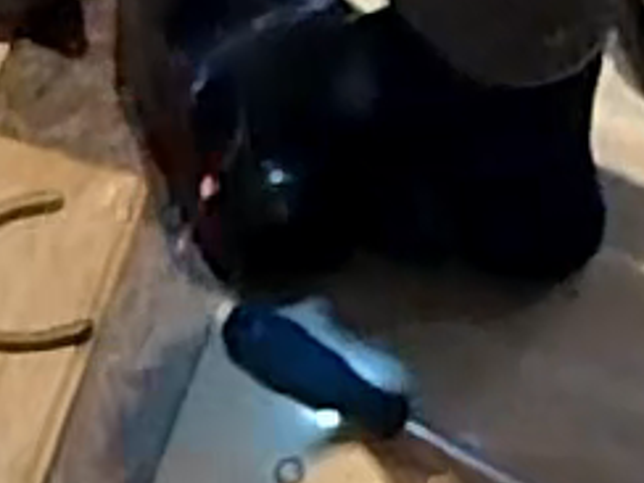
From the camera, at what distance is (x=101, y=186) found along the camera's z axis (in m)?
0.844

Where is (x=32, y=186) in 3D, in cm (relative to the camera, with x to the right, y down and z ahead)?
(-14.5, -2.8, 83.7)

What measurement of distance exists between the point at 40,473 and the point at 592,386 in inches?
10.74

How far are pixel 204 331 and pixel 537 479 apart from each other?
18.3 cm

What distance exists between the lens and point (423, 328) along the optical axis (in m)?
0.819

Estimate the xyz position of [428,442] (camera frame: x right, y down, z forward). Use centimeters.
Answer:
(5.2, 9.8, 80.3)

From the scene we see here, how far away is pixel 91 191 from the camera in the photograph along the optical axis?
0.841 metres

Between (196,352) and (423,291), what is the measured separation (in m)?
0.123

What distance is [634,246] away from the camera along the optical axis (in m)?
0.832

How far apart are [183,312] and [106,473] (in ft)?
0.294

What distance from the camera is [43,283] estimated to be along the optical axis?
0.823m

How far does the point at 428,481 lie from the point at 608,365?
0.357 feet

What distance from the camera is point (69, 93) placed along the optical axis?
2.834 feet

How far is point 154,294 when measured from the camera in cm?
83.4

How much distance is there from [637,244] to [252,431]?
0.720 feet

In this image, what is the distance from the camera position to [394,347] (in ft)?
2.687

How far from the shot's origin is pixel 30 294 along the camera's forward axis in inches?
32.30

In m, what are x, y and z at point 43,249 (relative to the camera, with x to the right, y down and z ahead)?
(-0.138, 0.004, 0.828)
